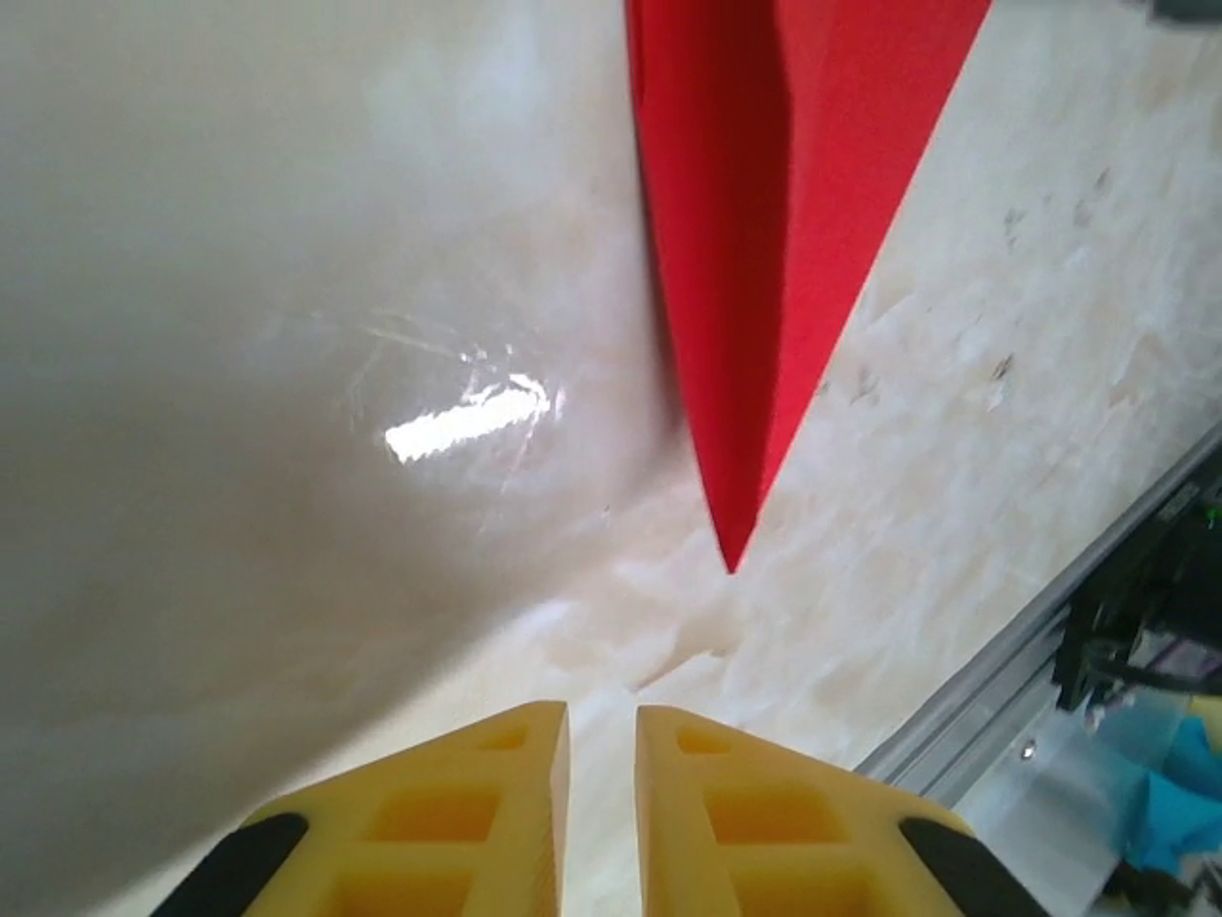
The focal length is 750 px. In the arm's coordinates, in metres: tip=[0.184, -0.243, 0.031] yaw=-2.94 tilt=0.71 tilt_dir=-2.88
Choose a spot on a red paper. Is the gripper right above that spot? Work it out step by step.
Red paper: pixel (774, 230)
Where the gripper would land: (506, 655)
Gap right in the image: about 0.029 m
Gap up in the image: about 0.058 m
Image right, in the arm's axes = (cos(yaw), sin(yaw)) = (cos(-2.94), sin(-2.94)) = (-0.980, -0.200)
Image up, in the arm's axes = (-sin(yaw), cos(yaw)) = (0.200, -0.980)
Move = gap right * image right + gap up * image up = 0.029 * (-0.980, -0.200) + 0.058 * (0.200, -0.980) = (-0.017, -0.063) m
Goal = tip + move = (0.184, -0.243) + (-0.017, -0.063) = (0.167, -0.306) m
Length of the move = sqrt((-0.017)^2 + (-0.063)^2) = 0.065 m
Lined up (within 0.02 m)? 0.065 >= 0.02, so no
